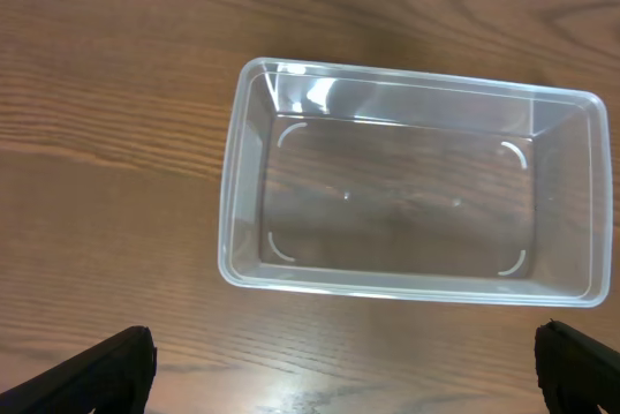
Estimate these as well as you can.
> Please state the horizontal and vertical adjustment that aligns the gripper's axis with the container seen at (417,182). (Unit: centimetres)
It's 6.4 centimetres right and 8.1 centimetres down in the gripper's frame.
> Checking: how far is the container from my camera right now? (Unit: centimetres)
About 40.6 centimetres from the camera.
